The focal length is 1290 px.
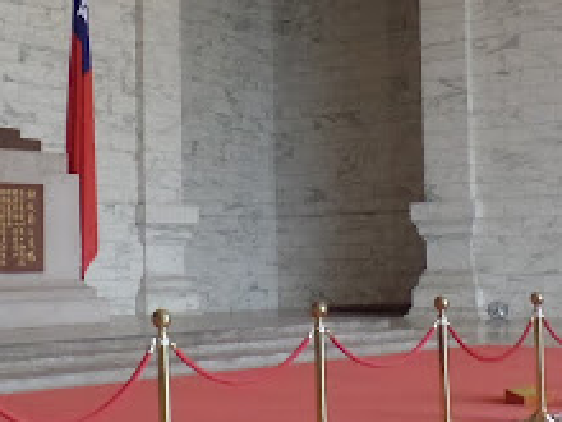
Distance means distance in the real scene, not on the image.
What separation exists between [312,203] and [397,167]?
119 centimetres

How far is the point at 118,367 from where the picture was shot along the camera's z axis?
742cm

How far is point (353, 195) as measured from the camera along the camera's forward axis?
14.8m

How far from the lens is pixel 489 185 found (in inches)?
500

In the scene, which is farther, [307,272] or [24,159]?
[307,272]

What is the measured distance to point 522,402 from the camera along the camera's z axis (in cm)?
635

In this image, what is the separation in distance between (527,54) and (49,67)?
4.57 m

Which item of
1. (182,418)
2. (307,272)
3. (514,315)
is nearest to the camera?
(182,418)

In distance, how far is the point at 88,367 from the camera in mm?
7230

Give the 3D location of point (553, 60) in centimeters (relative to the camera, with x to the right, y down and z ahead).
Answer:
(259, -144, 1231)

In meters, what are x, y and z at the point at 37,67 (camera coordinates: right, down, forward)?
(-2.20, -1.29, 11.52)

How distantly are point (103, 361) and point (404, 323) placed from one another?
4400mm

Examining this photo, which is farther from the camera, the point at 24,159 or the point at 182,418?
the point at 24,159

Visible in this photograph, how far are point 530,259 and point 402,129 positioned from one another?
2704 millimetres

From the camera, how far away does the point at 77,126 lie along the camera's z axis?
34.7ft

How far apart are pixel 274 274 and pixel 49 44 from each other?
15.8ft

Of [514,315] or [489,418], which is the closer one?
[489,418]

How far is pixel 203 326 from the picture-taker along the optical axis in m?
9.69

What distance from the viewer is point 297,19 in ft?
50.2

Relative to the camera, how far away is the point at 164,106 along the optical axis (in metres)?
12.5

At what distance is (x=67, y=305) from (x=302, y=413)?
319cm

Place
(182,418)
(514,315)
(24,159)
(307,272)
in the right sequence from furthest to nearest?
1. (307,272)
2. (514,315)
3. (24,159)
4. (182,418)

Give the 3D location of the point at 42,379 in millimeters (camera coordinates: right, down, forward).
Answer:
(-1280, 902, 6872)
